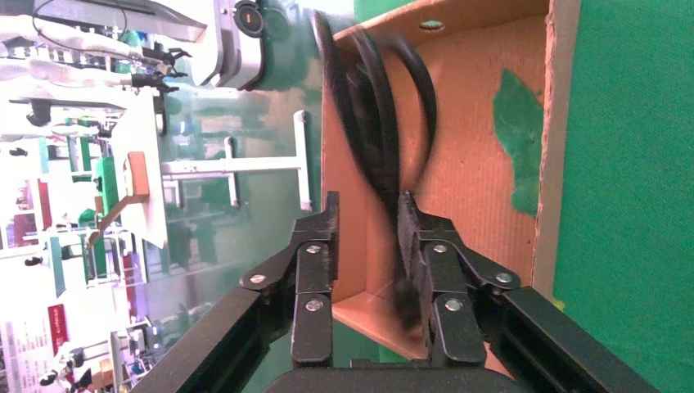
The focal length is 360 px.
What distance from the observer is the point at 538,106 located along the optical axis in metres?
0.244

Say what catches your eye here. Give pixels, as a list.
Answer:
- box [475,163]
- power cord [371,122]

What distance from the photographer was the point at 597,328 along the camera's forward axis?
0.230 m
